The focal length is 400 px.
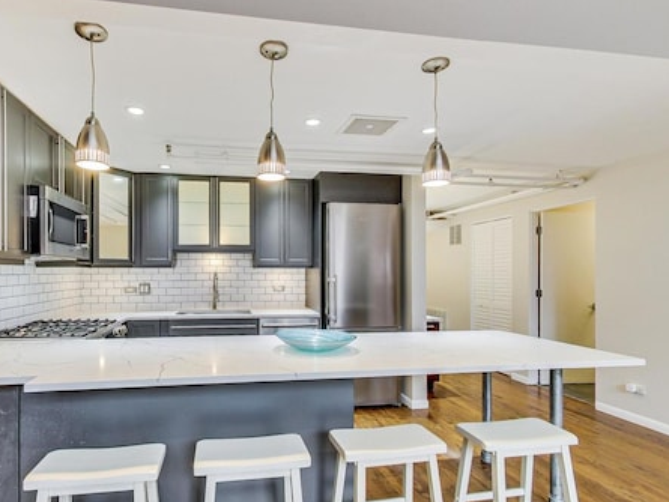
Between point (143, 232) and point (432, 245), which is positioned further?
point (432, 245)

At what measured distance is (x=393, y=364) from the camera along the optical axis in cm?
180

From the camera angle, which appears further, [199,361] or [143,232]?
[143,232]

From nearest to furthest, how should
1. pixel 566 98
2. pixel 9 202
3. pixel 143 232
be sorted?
pixel 9 202 → pixel 566 98 → pixel 143 232

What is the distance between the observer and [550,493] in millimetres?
2341

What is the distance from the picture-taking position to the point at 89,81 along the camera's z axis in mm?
1965

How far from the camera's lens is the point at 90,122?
5.57ft

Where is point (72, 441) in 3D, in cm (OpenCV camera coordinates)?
(-116, 84, 158)

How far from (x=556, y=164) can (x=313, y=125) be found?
251cm

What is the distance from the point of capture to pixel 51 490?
3.97 ft

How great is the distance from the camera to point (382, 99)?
2411 millimetres

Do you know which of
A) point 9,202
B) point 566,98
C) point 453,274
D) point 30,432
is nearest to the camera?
point 30,432

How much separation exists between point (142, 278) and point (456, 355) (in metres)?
3.32

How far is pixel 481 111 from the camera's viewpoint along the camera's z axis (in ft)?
8.76

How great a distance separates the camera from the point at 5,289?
8.24 ft

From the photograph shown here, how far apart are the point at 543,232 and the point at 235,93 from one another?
421 centimetres

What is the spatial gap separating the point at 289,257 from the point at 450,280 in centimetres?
359

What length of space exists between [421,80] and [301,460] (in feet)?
6.20

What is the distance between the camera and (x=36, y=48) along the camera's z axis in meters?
1.66

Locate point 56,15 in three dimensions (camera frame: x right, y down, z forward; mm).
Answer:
(-966, -813, 1310)

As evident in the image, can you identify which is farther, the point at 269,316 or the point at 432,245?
the point at 432,245

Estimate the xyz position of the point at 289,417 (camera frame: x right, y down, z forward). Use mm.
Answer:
(-228, 807, 1889)

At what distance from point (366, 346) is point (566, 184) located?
3.20 m
